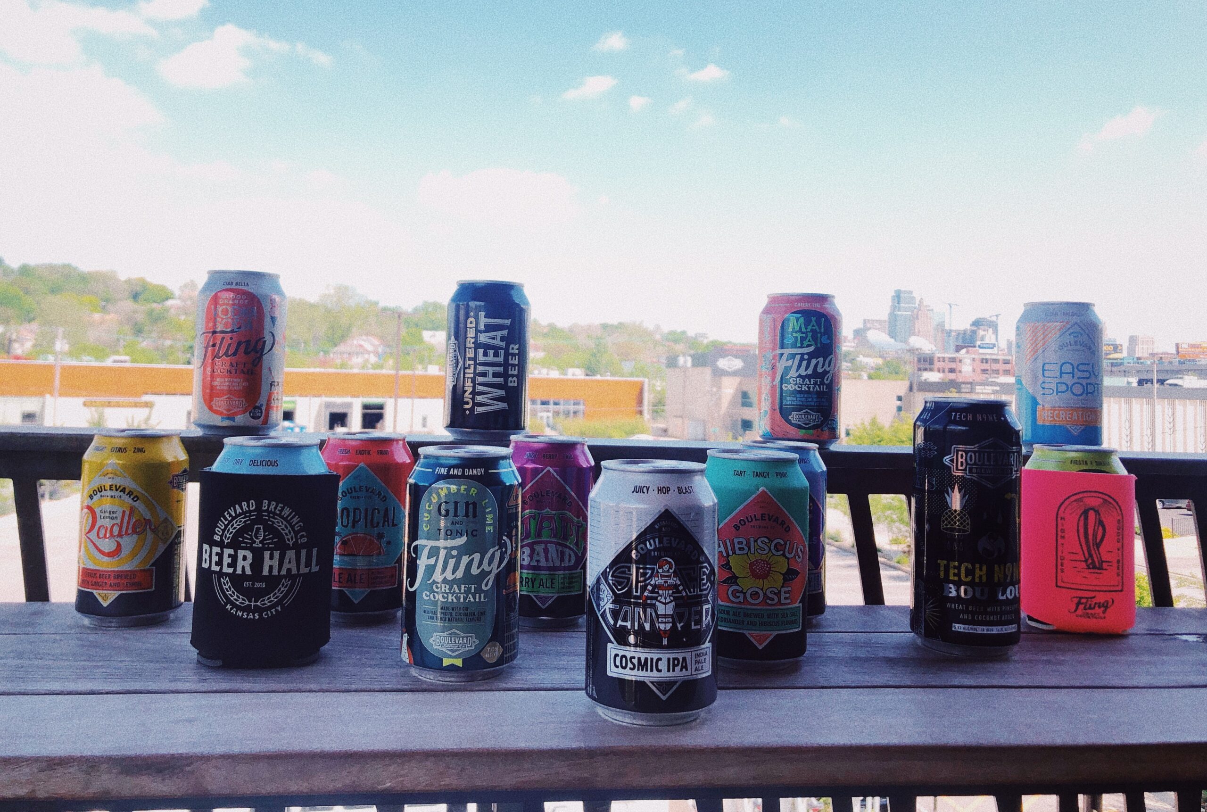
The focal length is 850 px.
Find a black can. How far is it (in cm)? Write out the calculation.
Position in the image: (966, 527)
Edges: (966, 400), (966, 655)
Size in the image = 655 - 400 = 255 px
True size ≈ 15.3 cm
Depth = focal length × true size / size in the image = 850 × 15.3 / 255 = 51.0 cm
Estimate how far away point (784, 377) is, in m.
0.68
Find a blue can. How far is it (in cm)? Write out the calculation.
Position in the image: (462, 564)
Edges: (458, 679), (465, 445)
Size in the image = √((465 - 458)² + (679 - 445)²) = 234 px
True size ≈ 12.2 cm
Depth = focal length × true size / size in the image = 850 × 12.2 / 234 = 44.3 cm
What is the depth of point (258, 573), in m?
0.45
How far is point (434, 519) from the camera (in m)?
0.44
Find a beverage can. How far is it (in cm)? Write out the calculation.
Position in the image: (132, 527)
Edges: (124, 624), (139, 428)
Size in the image = √((139 - 124)² + (624 - 428)²) = 197 px
True size ≈ 12.4 cm
Depth = focal length × true size / size in the image = 850 × 12.4 / 197 = 53.5 cm
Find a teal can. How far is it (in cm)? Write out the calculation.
Position in the image: (761, 555)
Edges: (756, 449), (763, 668)
Size in the image = √((763 - 756)² + (668 - 449)²) = 219 px
True size ≈ 12.2 cm
Depth = focal length × true size / size in the image = 850 × 12.2 / 219 = 47.4 cm
